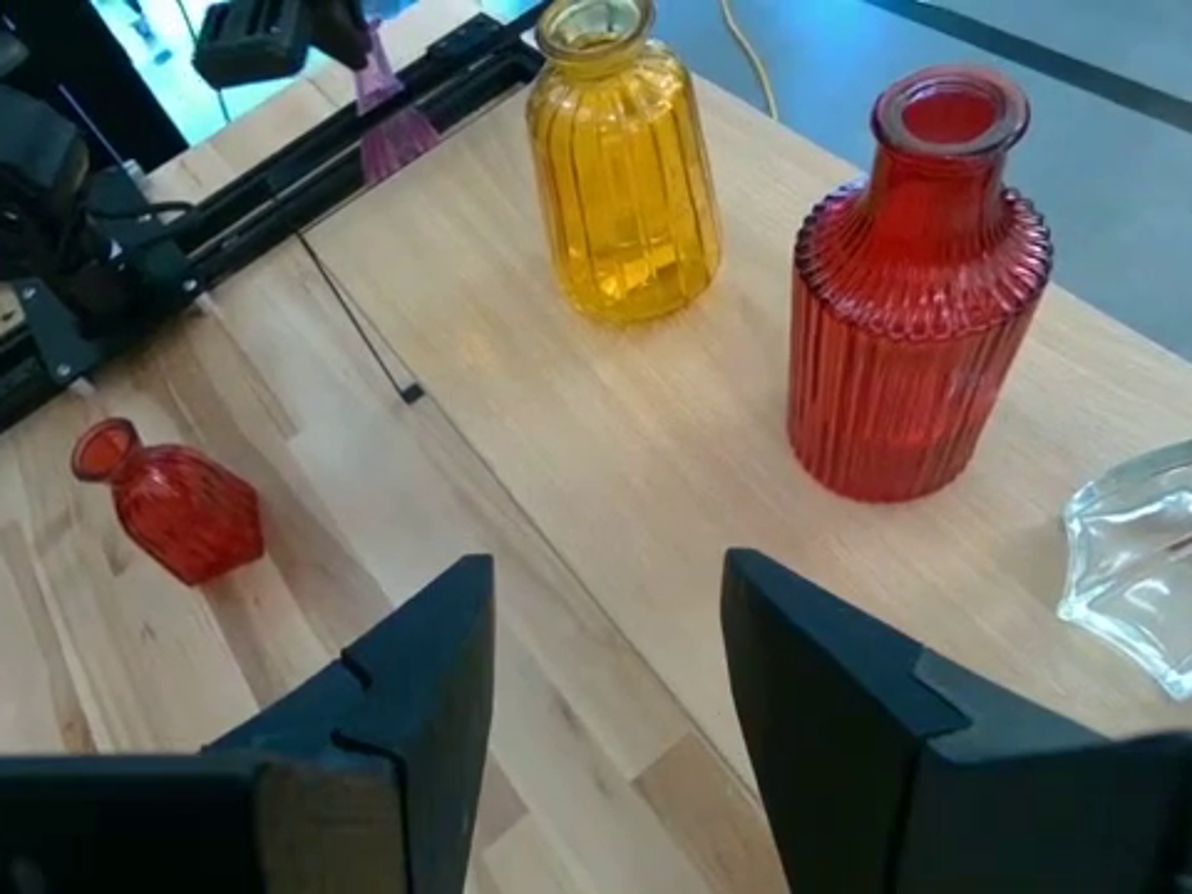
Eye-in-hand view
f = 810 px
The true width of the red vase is 61 millimetres.
